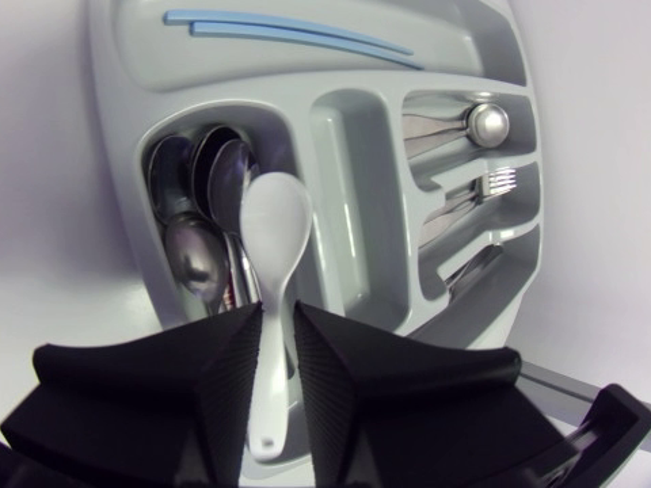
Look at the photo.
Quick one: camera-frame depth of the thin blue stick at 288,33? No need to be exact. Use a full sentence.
The thin blue stick at 288,33 appears at a camera distance of 14 cm.
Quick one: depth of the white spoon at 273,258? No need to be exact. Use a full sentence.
The white spoon at 273,258 appears at a camera distance of 11 cm.
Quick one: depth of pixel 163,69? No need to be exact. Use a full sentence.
Pixel 163,69 appears at a camera distance of 11 cm.
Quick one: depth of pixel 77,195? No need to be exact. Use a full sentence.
Pixel 77,195 appears at a camera distance of 10 cm.
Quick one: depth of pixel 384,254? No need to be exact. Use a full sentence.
Pixel 384,254 appears at a camera distance of 16 cm.
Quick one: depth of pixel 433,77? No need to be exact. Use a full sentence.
Pixel 433,77 appears at a camera distance of 14 cm.
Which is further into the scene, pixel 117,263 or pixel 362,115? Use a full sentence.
When pixel 117,263 and pixel 362,115 are compared by camera distance, the farther is pixel 362,115.
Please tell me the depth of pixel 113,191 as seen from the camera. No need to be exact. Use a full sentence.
The distance between the camera and pixel 113,191 comes out to 11 cm.
